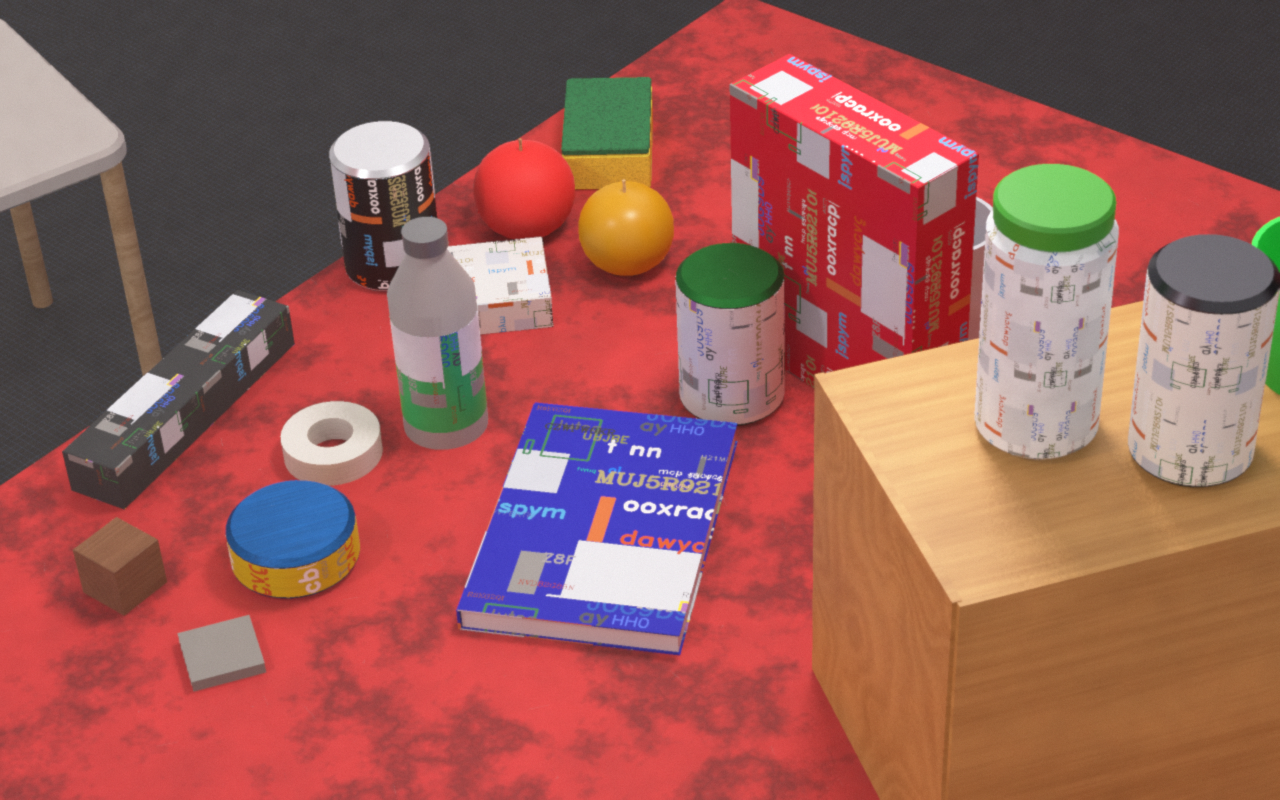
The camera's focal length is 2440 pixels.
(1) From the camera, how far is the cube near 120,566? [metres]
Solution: Approximately 1.56m.
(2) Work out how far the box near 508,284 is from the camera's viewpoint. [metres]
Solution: Approximately 1.80m.
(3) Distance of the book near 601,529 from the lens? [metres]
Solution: Approximately 1.60m.
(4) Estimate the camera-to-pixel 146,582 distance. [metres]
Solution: Approximately 1.58m.
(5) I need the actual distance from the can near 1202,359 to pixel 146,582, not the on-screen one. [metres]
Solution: Approximately 0.71m.
